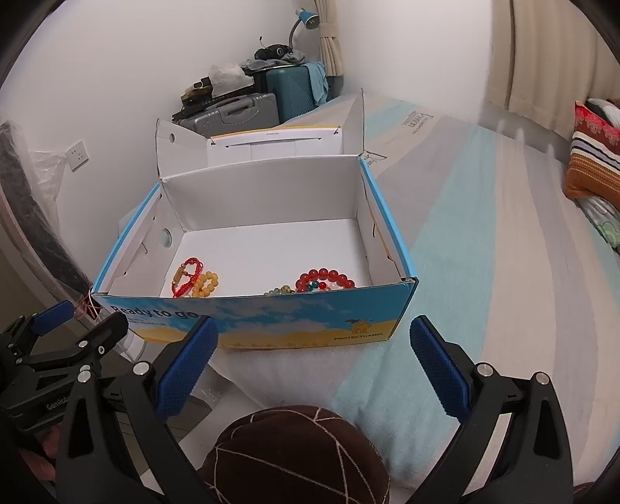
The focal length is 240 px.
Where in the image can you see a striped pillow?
(593, 167)

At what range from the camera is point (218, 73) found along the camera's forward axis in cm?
72.2

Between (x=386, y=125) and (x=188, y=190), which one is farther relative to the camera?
(x=386, y=125)

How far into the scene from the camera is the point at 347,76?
112.7 cm

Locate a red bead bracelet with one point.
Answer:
(325, 280)

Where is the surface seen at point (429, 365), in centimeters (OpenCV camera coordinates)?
(4.8, 4.8, 8.6)

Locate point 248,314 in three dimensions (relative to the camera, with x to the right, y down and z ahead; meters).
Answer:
(-0.058, 0.053, 0.194)

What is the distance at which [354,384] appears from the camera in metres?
0.227

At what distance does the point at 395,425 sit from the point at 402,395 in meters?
0.035

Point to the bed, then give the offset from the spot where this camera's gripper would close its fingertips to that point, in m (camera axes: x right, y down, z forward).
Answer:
(465, 233), offset (0.272, -0.073, 0.248)

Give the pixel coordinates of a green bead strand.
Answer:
(281, 290)

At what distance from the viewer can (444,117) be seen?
2.953 ft

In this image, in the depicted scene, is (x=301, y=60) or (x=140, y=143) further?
(x=301, y=60)

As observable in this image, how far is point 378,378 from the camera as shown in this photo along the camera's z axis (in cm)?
22.8

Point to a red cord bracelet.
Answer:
(188, 277)

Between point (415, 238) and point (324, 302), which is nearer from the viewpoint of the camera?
point (324, 302)

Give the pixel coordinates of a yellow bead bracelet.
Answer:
[207,285]

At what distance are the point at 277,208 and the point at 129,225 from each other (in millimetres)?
239

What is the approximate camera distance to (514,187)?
0.525m

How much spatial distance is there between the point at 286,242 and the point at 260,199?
0.271 feet

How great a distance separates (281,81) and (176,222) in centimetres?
89.3

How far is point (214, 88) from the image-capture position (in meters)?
0.752

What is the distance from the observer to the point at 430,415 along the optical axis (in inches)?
7.51
